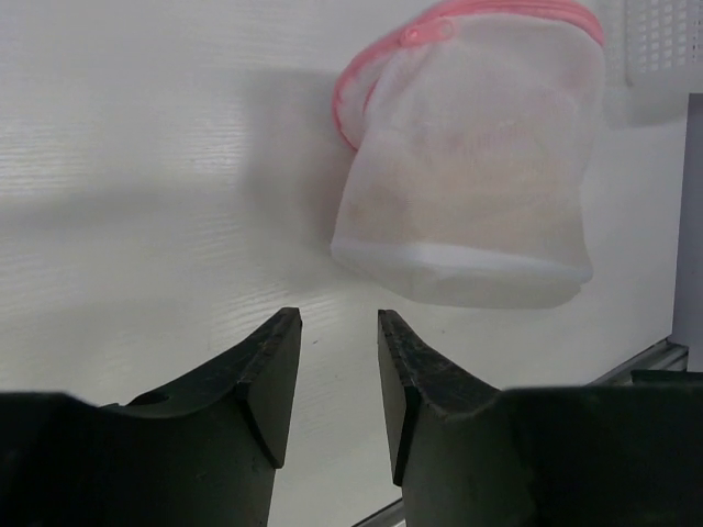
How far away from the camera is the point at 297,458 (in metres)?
0.318

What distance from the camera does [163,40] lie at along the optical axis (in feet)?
0.761

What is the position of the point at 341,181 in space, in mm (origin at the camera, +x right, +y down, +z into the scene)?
(-10, -62, 304)

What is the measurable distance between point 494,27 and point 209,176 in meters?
0.172

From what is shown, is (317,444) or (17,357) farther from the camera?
(317,444)

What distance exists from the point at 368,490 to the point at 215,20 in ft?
1.184

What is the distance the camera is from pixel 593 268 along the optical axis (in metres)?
0.501

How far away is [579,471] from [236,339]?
26.8cm

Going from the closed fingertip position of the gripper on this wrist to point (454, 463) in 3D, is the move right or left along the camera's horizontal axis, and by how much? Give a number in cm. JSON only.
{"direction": "right", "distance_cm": 1.9}

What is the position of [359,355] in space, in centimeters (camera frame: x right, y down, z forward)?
(0.4, 6.7, 33.5)

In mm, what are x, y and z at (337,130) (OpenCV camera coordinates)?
(-12, -96, 296)

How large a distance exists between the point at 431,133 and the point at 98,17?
0.584 feet

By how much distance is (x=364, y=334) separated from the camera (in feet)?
1.098

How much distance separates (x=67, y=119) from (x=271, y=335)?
185 mm

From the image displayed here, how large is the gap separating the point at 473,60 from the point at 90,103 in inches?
7.61

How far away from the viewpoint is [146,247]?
9.57 inches

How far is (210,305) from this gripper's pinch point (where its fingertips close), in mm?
145

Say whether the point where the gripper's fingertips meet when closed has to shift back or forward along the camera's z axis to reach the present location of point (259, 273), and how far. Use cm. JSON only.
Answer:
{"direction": "forward", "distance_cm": 13.2}

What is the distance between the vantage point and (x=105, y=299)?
0.236m

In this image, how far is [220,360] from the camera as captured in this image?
97 millimetres

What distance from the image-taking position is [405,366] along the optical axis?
0.092 metres

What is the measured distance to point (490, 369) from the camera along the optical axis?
1.393 ft

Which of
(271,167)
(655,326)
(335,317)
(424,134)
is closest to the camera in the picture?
(424,134)

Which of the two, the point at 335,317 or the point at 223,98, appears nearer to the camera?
the point at 223,98

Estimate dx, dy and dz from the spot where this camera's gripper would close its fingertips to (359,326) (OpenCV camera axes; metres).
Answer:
(0.010, 0.028, 0.182)

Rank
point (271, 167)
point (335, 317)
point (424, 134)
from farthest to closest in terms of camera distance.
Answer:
1. point (335, 317)
2. point (271, 167)
3. point (424, 134)

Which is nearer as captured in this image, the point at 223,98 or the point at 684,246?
the point at 223,98
